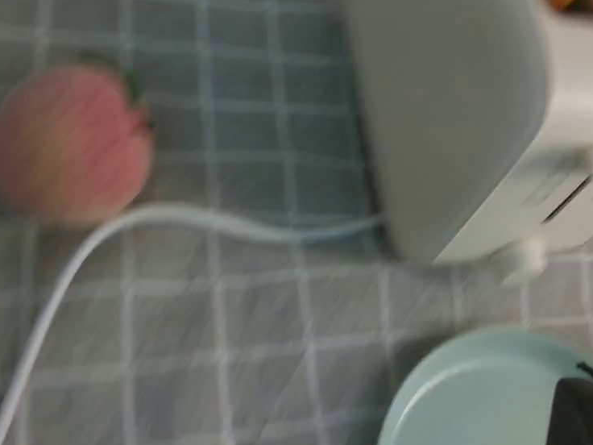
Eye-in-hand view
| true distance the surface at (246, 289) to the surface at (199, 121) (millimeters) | 110 |
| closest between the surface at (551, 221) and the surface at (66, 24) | surface at (551, 221) |
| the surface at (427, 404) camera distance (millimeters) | 406 |
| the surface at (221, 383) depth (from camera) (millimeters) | 369 |
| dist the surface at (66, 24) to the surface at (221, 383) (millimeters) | 238 |
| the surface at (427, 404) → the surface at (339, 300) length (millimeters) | 77 |
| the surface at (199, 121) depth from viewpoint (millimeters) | 441 |
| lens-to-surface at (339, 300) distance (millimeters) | 412 |
